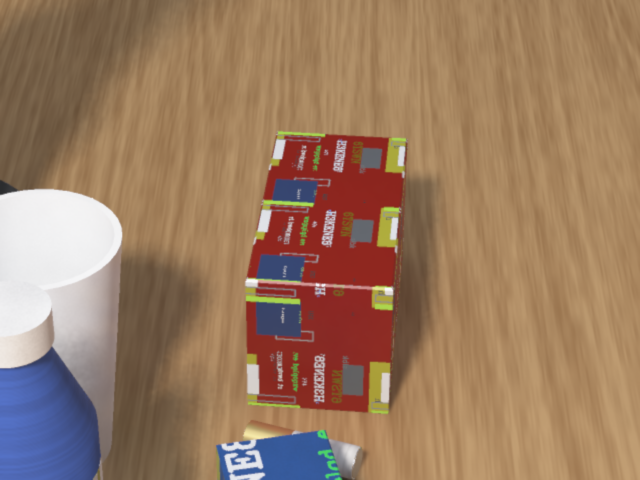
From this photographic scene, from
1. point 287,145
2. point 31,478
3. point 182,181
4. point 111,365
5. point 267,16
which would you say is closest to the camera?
point 31,478

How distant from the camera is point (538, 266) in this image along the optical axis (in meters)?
0.893

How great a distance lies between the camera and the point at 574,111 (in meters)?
1.013

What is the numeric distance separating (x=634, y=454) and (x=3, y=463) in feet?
0.997

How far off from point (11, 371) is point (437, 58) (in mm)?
523

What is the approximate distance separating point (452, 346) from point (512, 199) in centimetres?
12.8

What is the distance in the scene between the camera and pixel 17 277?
2.498 ft

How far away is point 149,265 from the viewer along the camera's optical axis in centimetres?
89.1

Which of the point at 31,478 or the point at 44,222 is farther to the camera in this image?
the point at 44,222

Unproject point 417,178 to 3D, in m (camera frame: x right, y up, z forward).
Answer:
(0.052, 0.033, 0.956)

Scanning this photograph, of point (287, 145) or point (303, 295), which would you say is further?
point (287, 145)

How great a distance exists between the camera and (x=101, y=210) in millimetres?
735

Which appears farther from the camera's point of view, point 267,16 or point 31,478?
point 267,16

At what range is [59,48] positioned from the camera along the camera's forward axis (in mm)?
1067

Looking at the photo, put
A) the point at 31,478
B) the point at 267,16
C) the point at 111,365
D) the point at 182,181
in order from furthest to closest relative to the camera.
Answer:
the point at 267,16 → the point at 182,181 → the point at 111,365 → the point at 31,478

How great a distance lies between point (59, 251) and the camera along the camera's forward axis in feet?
2.488

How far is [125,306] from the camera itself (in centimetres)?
86.3

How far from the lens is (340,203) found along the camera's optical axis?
812mm

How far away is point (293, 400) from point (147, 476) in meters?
0.076

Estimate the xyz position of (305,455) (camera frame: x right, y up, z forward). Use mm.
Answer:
(-6, -86, 722)

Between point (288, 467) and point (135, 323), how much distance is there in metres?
0.164

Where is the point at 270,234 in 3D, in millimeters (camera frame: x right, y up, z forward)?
(-22, 2, 792)

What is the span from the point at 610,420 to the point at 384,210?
5.37 inches
